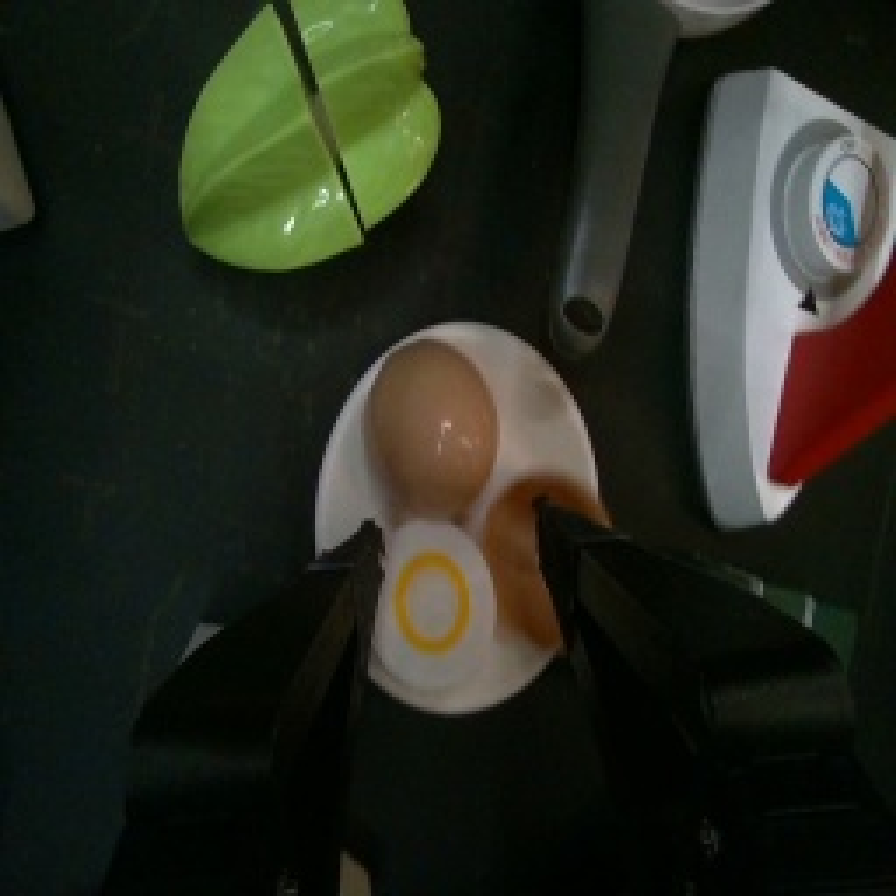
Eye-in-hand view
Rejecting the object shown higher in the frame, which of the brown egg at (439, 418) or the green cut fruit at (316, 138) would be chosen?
the brown egg
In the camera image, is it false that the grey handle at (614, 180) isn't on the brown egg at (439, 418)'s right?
yes
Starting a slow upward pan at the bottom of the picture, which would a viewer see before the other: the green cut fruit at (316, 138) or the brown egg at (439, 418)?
the brown egg
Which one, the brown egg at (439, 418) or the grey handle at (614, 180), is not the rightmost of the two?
the brown egg
